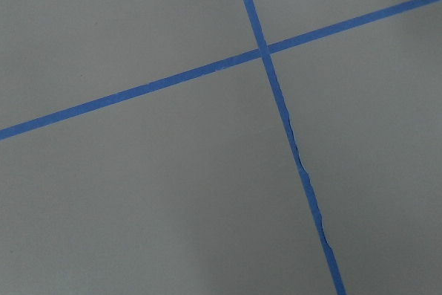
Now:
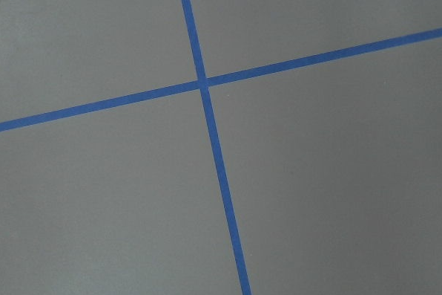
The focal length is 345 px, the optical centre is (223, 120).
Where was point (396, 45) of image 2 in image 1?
[113, 103]
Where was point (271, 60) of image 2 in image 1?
out of view
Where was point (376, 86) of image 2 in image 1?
[96, 148]
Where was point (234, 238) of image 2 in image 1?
out of view
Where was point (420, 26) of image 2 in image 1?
[138, 79]
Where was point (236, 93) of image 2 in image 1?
out of view
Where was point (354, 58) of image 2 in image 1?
[70, 121]
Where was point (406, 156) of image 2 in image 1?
[135, 218]
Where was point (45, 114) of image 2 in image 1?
out of view
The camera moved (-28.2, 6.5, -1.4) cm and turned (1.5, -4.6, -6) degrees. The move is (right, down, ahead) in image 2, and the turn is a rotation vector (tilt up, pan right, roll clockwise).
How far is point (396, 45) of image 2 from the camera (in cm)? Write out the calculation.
In image 1: (113, 103)
Lens distortion: small
Corrected for the turn = (113, 103) rotated by (-1.5, 4.6, 6) degrees = (145, 103)
Disparity in x = 145 - 396 = -251 px
Pixels from centre = 145 - 223 = -78 px
Depth = (focal length * move right - pixels from centre * move ahead) / disparity = (345 * (-28.2) - (-78) * (-1.4)) / (-251) = (-9729 - 109.2) / (-251) = -9838.2 / (-251) = 39.2 cm
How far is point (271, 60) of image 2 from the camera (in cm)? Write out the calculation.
In image 1: out of view, so can't triangulate
Depth: about 39.3 cm
